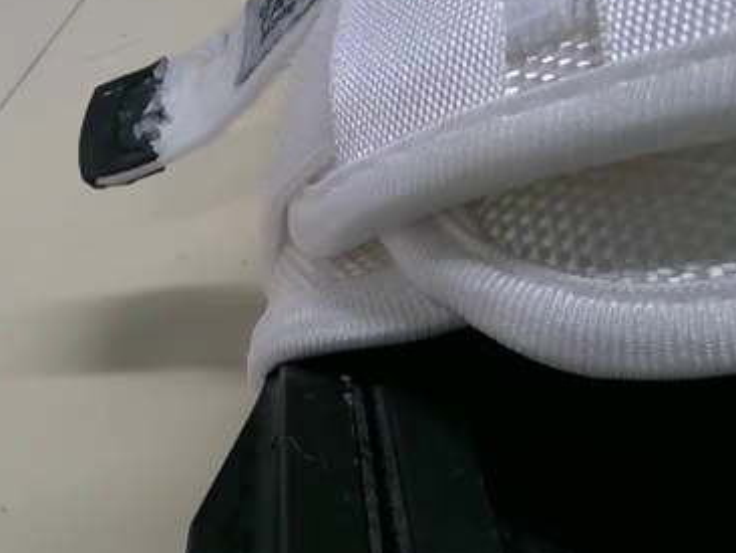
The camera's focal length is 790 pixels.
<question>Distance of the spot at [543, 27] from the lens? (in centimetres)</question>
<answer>6.6</answer>
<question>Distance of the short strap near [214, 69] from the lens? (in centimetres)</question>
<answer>12.8</answer>
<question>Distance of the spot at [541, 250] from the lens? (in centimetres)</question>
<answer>6.4</answer>
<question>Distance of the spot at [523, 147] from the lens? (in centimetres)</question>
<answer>6.2</answer>
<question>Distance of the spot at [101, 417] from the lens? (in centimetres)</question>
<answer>13.3</answer>
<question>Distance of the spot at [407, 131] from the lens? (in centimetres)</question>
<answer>6.8</answer>
